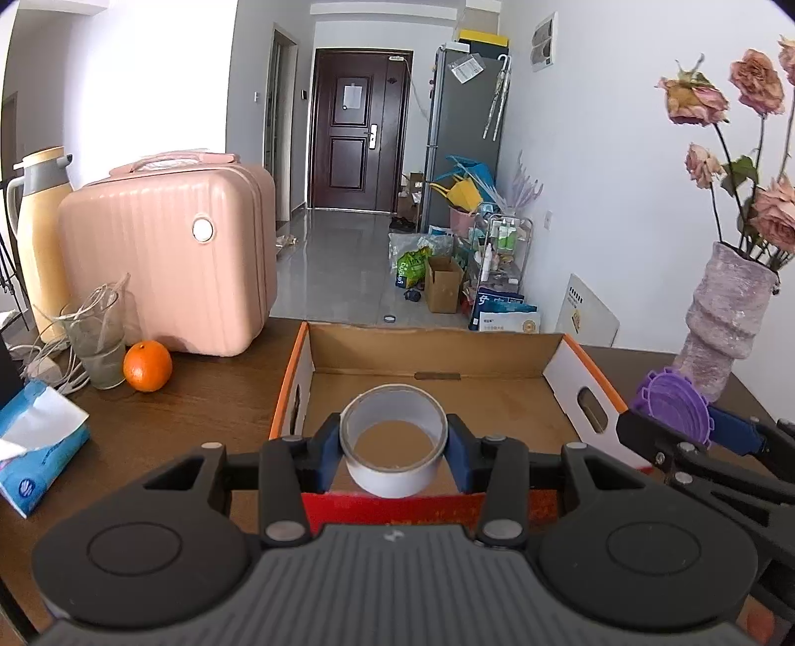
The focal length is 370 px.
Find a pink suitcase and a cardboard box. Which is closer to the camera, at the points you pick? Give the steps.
Pink suitcase: at (186, 223), depth ≈ 34.7 cm
Cardboard box: at (437, 294), depth ≈ 225.8 cm
Comparison: 34.7 < 225.8
Answer: pink suitcase
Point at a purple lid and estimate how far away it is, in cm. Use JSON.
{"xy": [666, 395], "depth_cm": 16.0}
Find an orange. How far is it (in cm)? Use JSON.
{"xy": [147, 362], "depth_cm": 36.0}
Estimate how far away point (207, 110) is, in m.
2.04
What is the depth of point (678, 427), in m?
0.15
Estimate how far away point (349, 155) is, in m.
4.25
